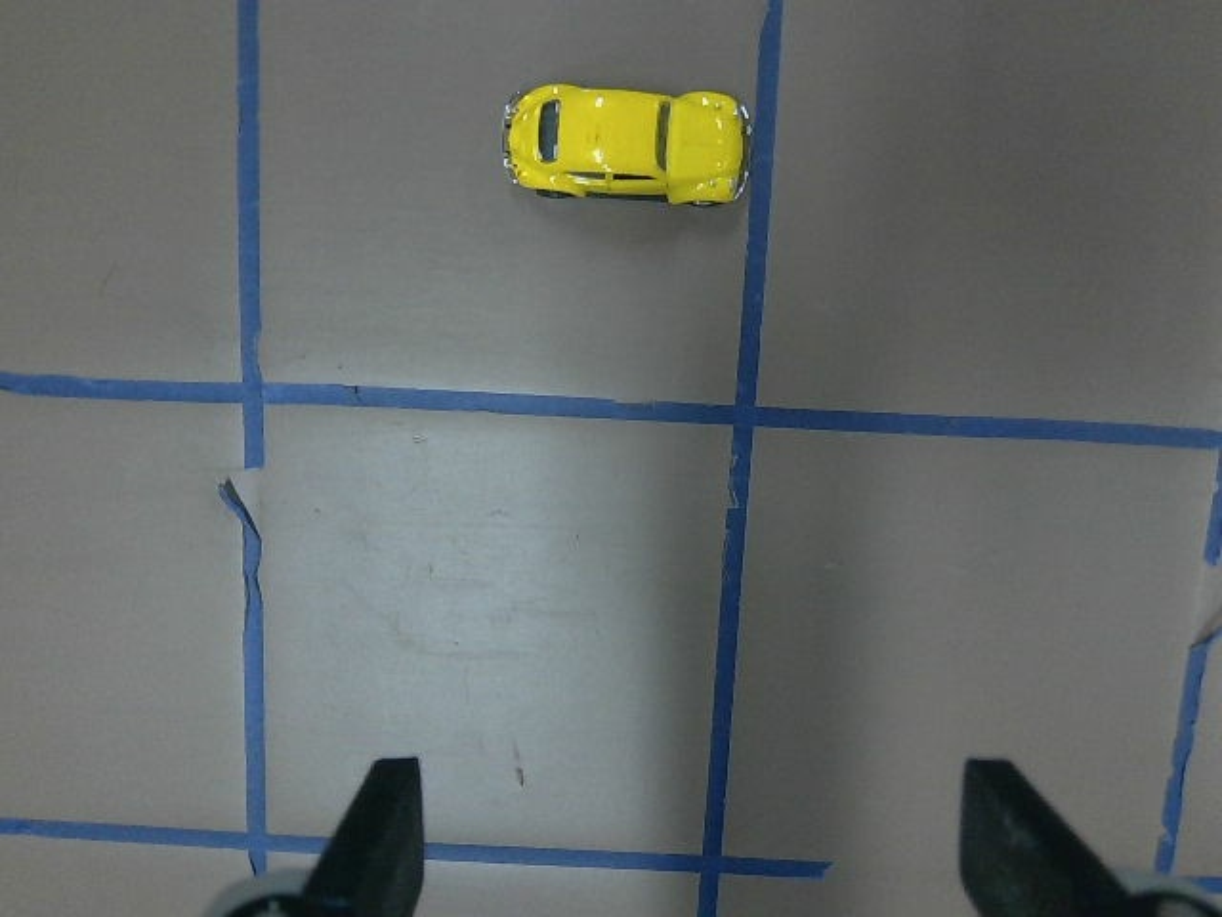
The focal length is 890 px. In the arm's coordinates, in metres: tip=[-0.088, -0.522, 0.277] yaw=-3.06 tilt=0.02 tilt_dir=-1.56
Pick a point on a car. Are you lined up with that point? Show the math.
Car: at (575, 142)
Going straight down, the gripper lands at: (644, 520)
Gap right in the picture ≈ -0.028 m
Gap up in the picture ≈ 0.176 m
Picture right, in the arm's axes = (cos(yaw), sin(yaw)) = (cos(-3.06), sin(-3.06)) = (-0.997, -0.082)
Picture up, in the arm's axes = (-sin(yaw), cos(yaw)) = (0.082, -0.997)
Move = gap right · picture right + gap up · picture up = -0.028 · (-0.997, -0.082) + 0.176 · (0.082, -0.997) = (0.042, -0.173) m
New position = tip + move = (-0.088, -0.522) + (0.042, -0.173) = (-0.046, -0.695) m
Distance to move = √(0.042² + (-0.173)²) = 0.178 m
Lined up (within 0.02 m)? 0.178 ≥ 0.02, so no
